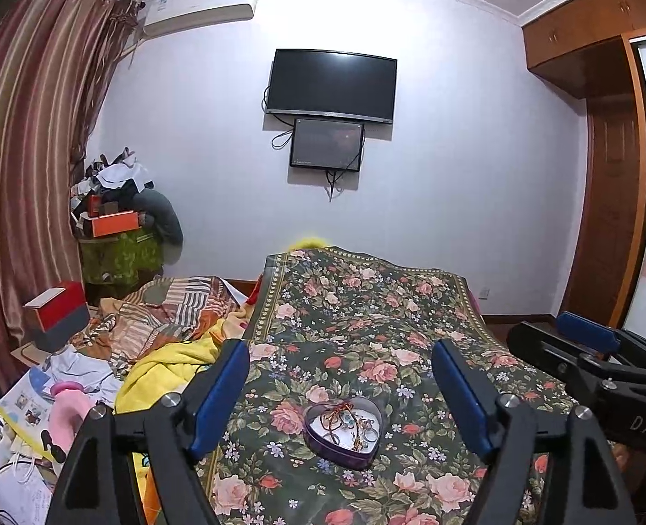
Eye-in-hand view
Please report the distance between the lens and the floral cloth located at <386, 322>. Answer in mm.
It's about 666 mm away.
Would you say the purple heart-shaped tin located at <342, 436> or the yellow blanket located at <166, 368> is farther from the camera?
My answer is the yellow blanket.
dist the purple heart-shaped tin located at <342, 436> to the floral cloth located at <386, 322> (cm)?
approx 39.6 cm
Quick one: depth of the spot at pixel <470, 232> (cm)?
Roughly 170.9 cm.
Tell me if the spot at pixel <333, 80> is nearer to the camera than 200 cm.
Yes.
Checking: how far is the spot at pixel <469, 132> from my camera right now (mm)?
Depth: 1512 mm.
